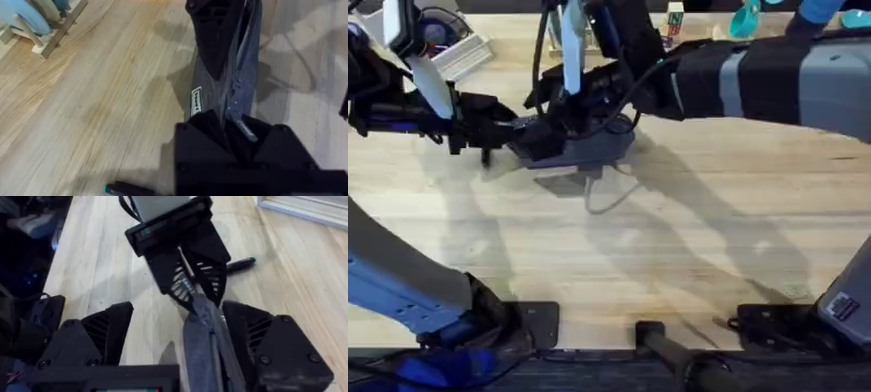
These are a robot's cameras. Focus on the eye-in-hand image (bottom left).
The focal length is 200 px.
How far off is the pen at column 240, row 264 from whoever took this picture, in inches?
13 in
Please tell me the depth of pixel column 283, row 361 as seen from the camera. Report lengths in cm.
11 cm
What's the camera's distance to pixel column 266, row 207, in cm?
39 cm
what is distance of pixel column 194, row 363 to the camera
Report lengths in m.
0.24 m
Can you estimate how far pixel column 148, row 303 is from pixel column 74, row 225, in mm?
372 mm
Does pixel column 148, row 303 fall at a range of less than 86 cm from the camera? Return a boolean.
True
